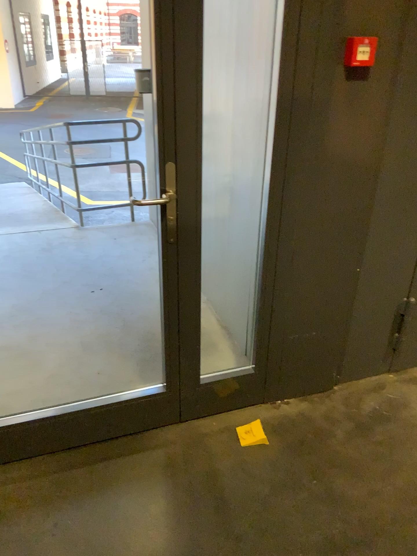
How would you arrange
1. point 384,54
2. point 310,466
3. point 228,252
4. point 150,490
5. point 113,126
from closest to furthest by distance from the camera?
point 384,54
point 150,490
point 310,466
point 228,252
point 113,126

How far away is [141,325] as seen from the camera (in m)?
2.72

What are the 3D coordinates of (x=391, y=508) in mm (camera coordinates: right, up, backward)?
(676, -871, -1701)

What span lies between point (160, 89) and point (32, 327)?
1.77m

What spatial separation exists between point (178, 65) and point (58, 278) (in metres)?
2.18

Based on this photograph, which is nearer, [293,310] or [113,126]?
[293,310]

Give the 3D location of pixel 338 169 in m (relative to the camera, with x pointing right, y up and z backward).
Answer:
(0.49, 0.39, -1.74)

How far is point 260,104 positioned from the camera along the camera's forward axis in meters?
1.82

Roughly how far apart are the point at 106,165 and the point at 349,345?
97.3 inches

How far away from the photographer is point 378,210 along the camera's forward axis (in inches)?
75.5

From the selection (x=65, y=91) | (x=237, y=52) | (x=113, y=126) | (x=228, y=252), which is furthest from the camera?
(x=113, y=126)

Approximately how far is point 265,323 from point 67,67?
8.34ft

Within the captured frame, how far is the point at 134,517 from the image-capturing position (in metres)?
1.64

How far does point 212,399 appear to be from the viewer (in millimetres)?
2064

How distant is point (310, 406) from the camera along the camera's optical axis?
2160 mm

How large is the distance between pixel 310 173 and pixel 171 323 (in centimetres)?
78

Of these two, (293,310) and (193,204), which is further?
(293,310)

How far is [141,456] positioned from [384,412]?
112cm

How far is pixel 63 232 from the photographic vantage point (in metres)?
3.86

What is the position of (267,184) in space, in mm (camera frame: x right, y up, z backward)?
(216, 318, -1678)

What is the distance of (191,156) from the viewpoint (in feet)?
5.01

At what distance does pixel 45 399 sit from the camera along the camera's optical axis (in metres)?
2.16

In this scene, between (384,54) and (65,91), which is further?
(65,91)
